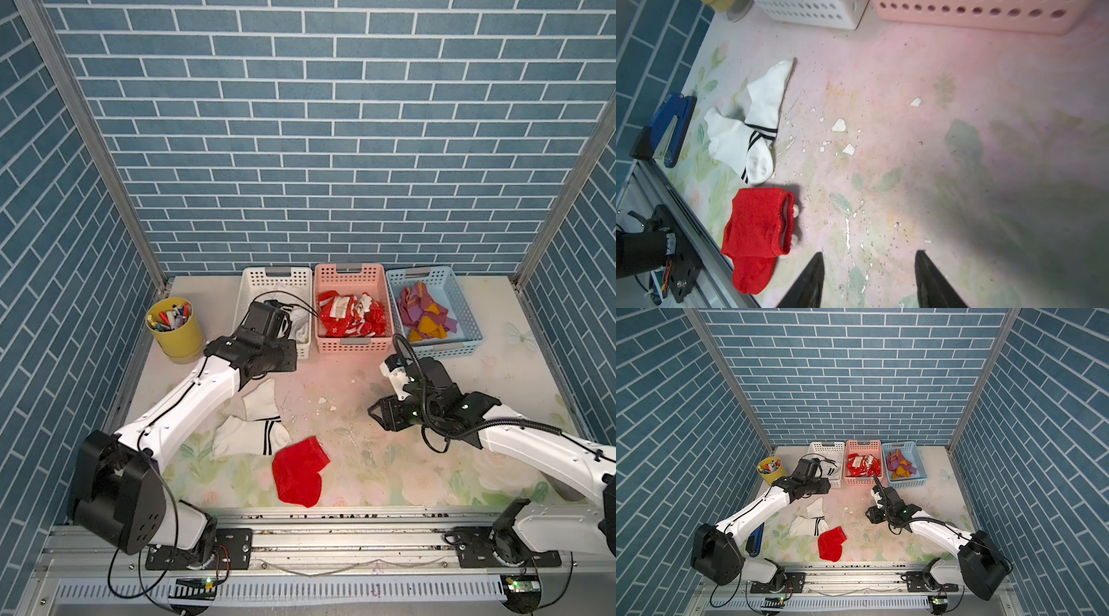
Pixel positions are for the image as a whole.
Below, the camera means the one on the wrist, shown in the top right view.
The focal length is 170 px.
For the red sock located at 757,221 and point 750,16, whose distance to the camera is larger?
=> point 750,16
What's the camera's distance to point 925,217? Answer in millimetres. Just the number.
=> 175
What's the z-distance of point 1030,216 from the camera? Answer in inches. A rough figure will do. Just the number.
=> 6
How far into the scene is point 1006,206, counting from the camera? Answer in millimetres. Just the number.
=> 152
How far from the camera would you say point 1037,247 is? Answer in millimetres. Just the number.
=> 139
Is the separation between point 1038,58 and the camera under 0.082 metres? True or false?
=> False.
